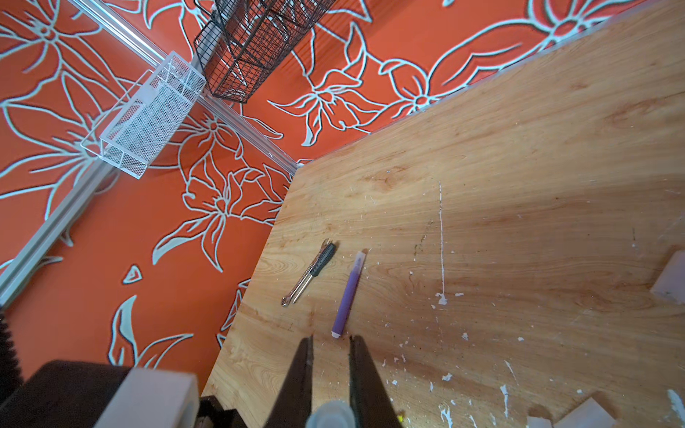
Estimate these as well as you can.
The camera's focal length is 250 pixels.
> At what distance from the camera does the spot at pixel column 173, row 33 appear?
approximately 57.4 cm
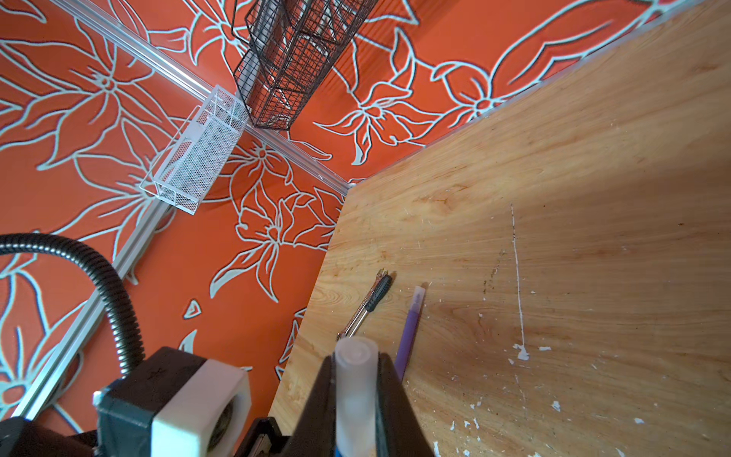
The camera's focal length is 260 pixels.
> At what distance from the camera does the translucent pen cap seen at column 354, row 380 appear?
approximately 8.3 cm
